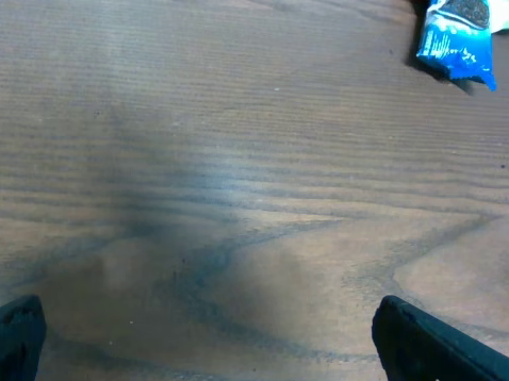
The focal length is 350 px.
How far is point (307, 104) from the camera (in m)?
0.239
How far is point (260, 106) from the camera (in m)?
0.230
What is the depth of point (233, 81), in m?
0.236
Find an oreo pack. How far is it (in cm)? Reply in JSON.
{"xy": [456, 48], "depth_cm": 26.5}
